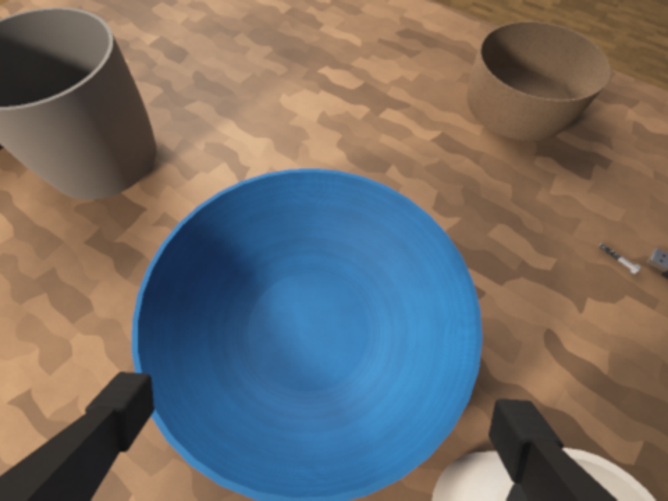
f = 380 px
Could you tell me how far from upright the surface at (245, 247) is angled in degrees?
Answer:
46
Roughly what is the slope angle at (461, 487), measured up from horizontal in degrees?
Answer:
90
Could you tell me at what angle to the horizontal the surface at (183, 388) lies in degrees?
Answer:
55
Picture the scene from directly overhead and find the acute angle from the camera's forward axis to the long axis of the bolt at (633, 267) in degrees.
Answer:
46
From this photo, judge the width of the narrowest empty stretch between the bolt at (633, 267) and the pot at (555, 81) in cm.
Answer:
10.2
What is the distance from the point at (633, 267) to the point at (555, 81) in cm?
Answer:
19.2
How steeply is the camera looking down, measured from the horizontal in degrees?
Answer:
61
